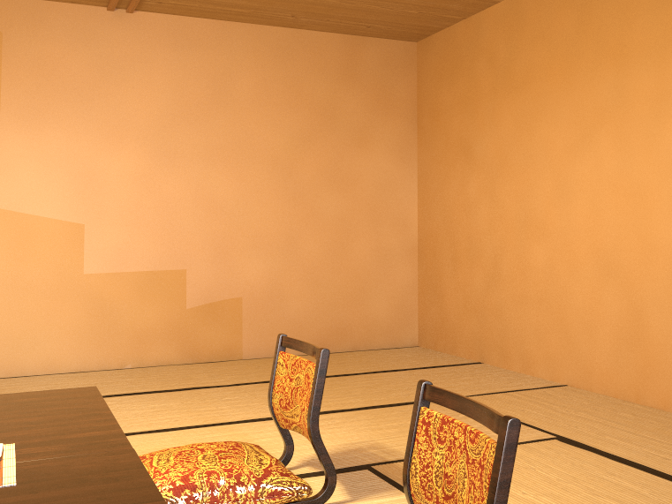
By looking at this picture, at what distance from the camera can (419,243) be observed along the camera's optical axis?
21.2 ft

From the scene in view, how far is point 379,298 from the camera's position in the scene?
6358 mm

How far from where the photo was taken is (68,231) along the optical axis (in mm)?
5470

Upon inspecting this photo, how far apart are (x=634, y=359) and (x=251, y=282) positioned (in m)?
2.91

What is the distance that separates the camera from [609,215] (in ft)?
14.3

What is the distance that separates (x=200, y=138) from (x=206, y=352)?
157 cm

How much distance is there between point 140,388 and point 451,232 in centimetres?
256

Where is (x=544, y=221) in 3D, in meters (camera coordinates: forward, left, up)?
(4.90, -1.32, 0.19)

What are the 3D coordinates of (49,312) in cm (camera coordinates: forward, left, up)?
(542, 194, -41)

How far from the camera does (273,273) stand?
602cm

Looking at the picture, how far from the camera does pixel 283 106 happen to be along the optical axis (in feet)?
19.8

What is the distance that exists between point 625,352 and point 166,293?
3.20 meters

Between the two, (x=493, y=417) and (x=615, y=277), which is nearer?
(x=493, y=417)

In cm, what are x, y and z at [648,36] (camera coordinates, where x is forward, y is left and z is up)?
(407, -164, 113)

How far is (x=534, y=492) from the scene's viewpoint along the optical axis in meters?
2.74

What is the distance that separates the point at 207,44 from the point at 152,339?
85.3 inches

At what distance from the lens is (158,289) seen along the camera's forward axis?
570cm

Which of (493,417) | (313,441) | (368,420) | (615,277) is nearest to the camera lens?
(493,417)

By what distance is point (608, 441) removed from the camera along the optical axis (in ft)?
11.1

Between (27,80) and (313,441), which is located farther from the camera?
(27,80)

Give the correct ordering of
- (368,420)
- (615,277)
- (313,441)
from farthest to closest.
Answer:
(615,277) → (368,420) → (313,441)

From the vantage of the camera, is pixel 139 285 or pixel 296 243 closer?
pixel 139 285

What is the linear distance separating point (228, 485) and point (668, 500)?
1505mm
